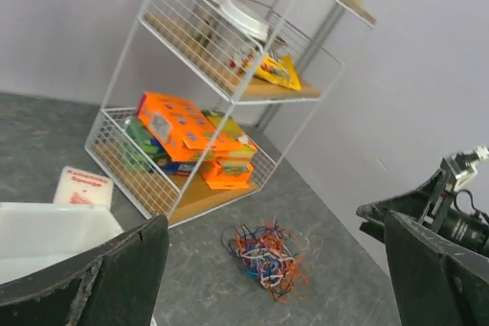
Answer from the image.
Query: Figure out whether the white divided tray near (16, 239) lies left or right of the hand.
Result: left
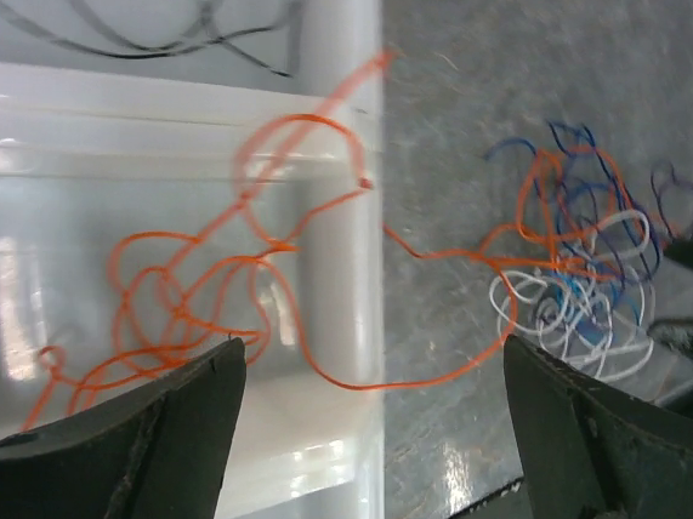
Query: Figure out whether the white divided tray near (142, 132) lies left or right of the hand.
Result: left
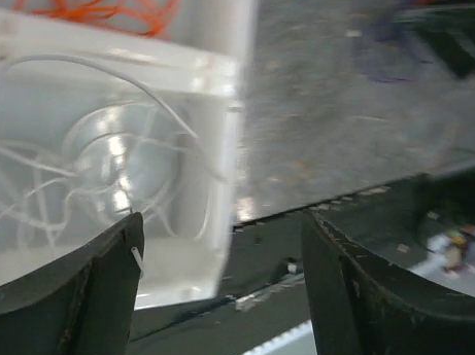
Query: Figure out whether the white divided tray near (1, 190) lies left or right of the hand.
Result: left
